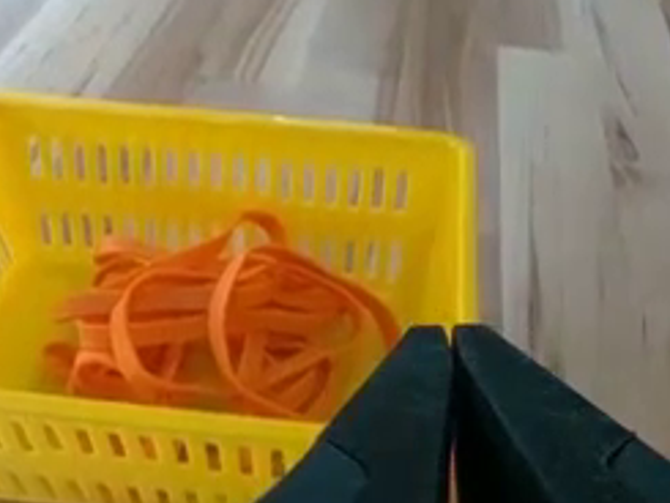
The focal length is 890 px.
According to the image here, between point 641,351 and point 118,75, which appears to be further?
point 118,75

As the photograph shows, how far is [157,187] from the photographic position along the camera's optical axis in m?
0.273

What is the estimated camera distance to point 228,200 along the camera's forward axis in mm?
273

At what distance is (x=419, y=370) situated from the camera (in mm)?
90

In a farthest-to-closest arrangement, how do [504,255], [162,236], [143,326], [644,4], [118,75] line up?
[644,4] > [118,75] > [504,255] > [162,236] > [143,326]

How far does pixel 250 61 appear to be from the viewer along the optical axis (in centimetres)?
40.1

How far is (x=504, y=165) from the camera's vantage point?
0.346 m

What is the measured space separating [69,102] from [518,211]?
16.1 cm

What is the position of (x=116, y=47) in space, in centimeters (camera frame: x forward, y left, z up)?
(40.5, 9.9, 9.3)

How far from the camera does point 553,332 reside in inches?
11.00

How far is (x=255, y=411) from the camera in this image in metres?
0.230

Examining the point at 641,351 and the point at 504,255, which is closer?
the point at 641,351

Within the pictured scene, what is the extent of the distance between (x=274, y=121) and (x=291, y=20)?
7.49 inches

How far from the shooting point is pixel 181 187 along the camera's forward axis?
0.272 meters

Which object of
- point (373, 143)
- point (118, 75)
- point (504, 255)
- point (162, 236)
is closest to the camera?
point (373, 143)

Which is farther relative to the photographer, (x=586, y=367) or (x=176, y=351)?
(x=586, y=367)

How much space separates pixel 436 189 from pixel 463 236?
4.1 cm

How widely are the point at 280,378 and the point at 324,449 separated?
0.170 m

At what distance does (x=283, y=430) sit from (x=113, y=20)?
0.303 meters

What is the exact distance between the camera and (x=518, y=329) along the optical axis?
11.02 inches

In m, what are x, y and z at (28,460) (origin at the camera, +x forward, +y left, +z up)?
(0.200, 0.067, -0.046)

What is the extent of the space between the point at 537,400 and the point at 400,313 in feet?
0.638

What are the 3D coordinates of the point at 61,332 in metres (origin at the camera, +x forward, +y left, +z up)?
(0.269, 0.081, -0.024)
